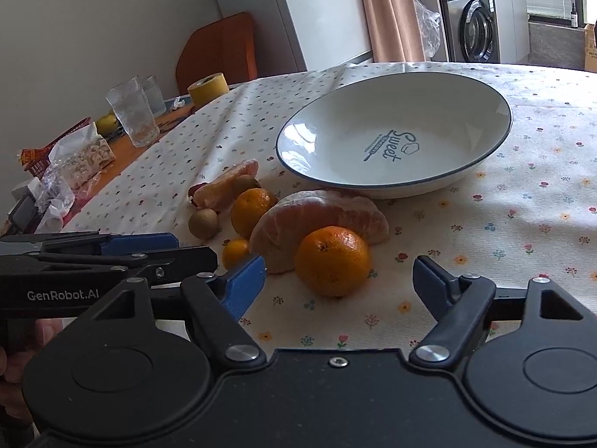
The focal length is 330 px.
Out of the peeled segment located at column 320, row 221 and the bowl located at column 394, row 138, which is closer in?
The peeled segment
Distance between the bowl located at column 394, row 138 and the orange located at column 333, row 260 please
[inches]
About 6 in
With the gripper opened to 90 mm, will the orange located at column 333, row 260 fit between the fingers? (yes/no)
Yes
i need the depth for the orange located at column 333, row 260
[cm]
About 17 cm
